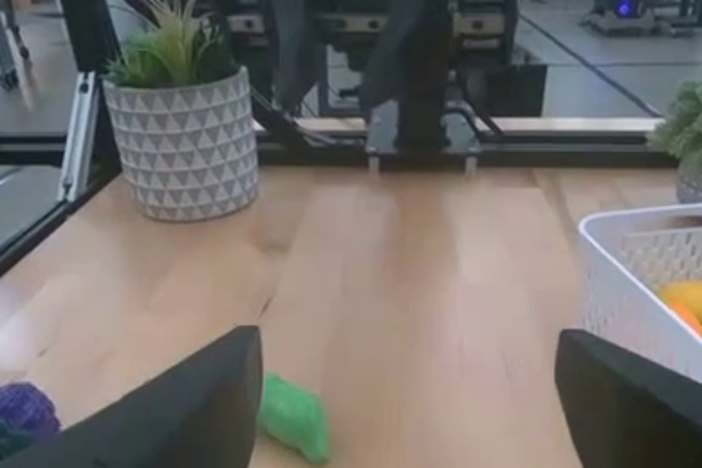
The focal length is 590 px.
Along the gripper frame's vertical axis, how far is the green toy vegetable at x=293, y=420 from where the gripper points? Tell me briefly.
Moving 12.2 centimetres down aligns it.
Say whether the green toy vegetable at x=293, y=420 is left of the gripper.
Yes.
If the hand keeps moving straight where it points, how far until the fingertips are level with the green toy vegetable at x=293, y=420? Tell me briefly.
That'd be 15.9 centimetres.
